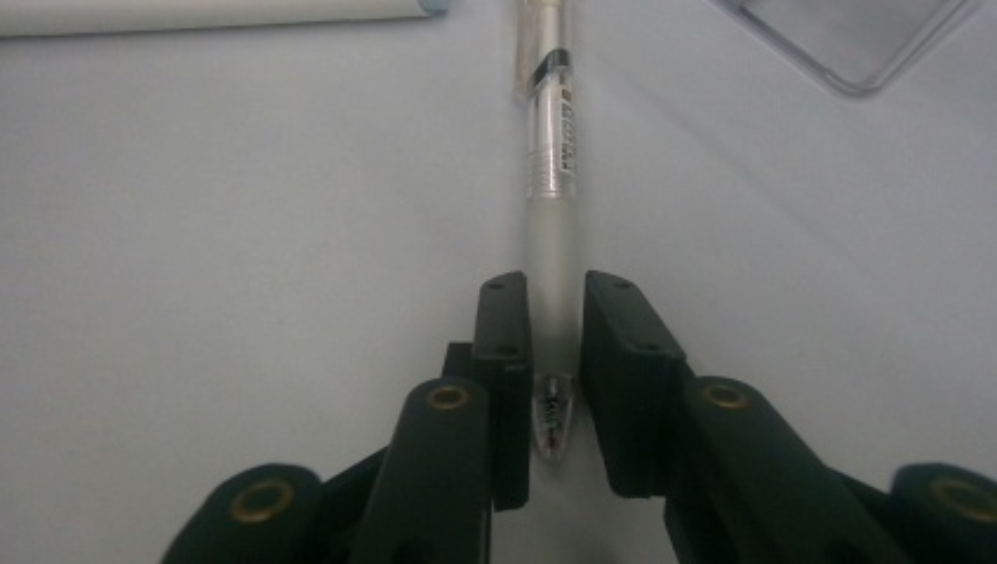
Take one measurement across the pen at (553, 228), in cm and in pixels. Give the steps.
True span ≈ 1.1 cm
Opposite edges: (527, 230), (574, 228)
Apparent span = √((574 − 527)² + (230 − 228)²) = 47 px
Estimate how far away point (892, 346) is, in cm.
11.1
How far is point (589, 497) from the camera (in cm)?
10.1
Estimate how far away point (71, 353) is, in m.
0.113
